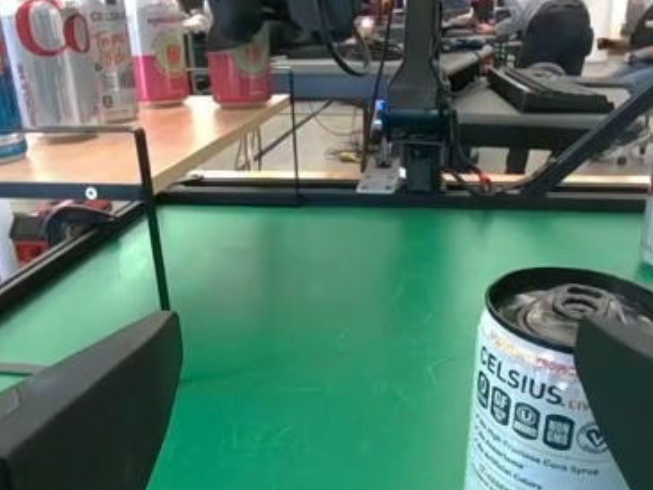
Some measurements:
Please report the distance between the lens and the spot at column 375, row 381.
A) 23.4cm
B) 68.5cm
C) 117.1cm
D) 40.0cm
D
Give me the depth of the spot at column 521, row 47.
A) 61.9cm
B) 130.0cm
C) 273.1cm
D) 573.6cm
B
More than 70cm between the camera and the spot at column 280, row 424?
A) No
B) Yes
A
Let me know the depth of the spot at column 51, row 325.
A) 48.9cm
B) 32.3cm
A
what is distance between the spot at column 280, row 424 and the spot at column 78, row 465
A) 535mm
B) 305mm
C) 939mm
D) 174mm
B
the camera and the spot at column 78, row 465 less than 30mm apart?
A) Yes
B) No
B
